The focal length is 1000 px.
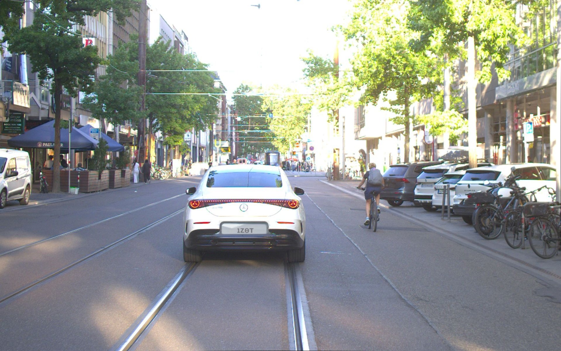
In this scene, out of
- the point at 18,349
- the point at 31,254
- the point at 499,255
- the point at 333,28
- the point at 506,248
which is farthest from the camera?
the point at 333,28

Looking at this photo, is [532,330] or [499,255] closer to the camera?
[532,330]

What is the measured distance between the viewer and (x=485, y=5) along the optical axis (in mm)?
27849

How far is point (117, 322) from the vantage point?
31.3 ft

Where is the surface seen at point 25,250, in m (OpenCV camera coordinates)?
(-4.25, 1.31, 16.81)

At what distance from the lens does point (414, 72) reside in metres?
41.8

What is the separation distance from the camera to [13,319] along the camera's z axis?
957 cm

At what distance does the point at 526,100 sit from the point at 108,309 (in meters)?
33.3

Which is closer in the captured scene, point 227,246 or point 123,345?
point 123,345

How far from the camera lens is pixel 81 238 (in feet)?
63.4

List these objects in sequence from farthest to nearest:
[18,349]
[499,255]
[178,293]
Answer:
1. [499,255]
2. [178,293]
3. [18,349]

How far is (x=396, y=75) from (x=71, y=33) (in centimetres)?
1448

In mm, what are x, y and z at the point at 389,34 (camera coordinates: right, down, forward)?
(4504, -5578, 40810)

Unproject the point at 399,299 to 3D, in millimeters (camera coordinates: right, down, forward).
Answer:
(1371, 1437, 11339)

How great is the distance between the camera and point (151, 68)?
221 ft

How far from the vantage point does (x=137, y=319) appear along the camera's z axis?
9701 millimetres

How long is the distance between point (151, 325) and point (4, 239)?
10.2 meters

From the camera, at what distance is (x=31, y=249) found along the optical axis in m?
17.0

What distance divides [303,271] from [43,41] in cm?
3096

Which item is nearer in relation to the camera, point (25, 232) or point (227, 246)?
point (227, 246)

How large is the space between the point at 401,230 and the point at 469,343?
48.1 feet

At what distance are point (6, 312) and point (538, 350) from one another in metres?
5.11

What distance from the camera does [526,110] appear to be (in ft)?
135
